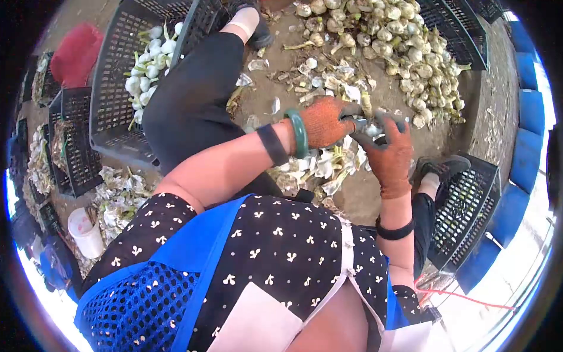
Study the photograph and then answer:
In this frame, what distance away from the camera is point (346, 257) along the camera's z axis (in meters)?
0.172

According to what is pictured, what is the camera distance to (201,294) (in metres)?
0.097

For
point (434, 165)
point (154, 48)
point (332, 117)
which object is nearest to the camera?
point (332, 117)

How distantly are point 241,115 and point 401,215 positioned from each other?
486 millimetres

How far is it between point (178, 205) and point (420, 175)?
790 mm

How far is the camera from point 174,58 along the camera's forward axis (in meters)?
0.239

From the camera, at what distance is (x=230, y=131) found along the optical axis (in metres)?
0.283

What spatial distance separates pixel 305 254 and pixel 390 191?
0.194 meters

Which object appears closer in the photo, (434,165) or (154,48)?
(154,48)

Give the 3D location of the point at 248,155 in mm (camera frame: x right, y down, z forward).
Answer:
(-42, -26, 231)

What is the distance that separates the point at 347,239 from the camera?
0.190 metres

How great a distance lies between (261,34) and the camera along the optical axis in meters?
0.391

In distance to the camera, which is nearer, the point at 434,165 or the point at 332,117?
the point at 332,117

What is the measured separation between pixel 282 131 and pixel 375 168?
16.5 cm

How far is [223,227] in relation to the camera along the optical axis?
152 millimetres

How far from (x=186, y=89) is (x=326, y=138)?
0.757ft

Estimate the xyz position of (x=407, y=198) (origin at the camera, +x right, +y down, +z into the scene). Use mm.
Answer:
(216, 40, 257)

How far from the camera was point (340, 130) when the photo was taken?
233 millimetres

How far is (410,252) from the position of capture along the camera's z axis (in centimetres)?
25.4

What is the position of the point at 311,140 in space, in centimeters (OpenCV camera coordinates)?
(3.9, -4.6, 23.0)

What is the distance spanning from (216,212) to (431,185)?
691mm

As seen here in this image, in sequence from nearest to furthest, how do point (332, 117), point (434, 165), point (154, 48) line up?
1. point (332, 117)
2. point (154, 48)
3. point (434, 165)
